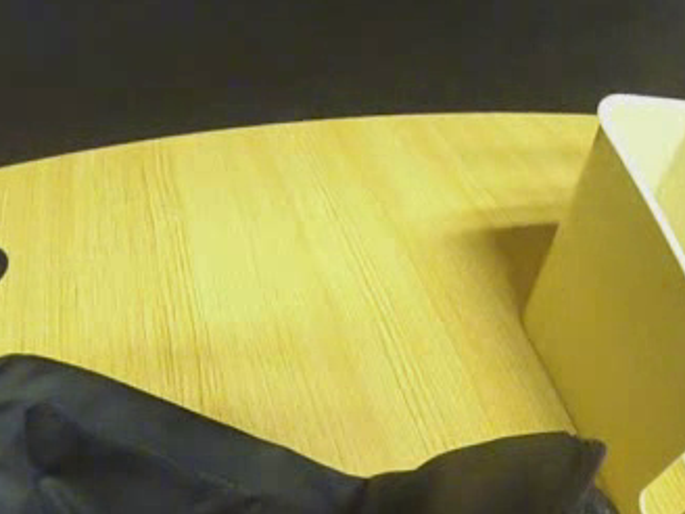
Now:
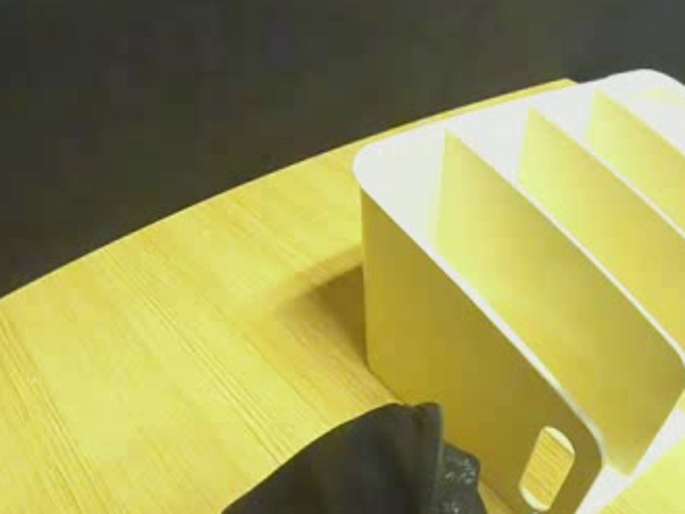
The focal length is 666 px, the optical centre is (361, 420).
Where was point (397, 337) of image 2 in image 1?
[570, 302]
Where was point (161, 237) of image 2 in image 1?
[356, 135]
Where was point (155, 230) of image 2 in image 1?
[352, 128]
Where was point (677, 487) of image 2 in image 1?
out of view
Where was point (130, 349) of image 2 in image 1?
[285, 228]
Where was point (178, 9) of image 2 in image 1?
out of view
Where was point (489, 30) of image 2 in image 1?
out of view
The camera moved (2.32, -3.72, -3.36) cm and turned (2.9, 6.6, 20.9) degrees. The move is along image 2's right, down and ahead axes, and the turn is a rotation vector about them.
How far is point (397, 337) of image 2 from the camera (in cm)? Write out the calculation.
Match in image 1: (570, 302)
Lens distortion: too large to triangulate
Depth by eye ≈ 44.7 cm
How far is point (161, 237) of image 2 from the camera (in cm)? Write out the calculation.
Match in image 1: (356, 135)
Lens distortion: too large to triangulate
Depth by eye ≈ 61.7 cm
